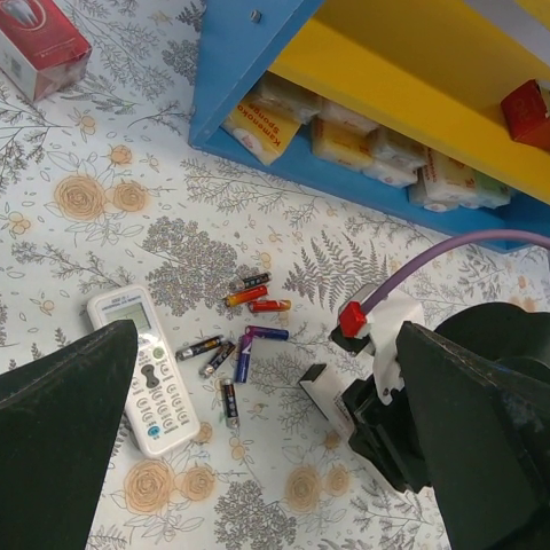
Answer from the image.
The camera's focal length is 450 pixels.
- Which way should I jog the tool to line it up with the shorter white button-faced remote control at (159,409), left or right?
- Easy: left.
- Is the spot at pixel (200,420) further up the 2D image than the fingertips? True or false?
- False.
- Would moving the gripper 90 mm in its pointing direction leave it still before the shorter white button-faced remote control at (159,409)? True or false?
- false
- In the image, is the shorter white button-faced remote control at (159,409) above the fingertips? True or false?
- False.
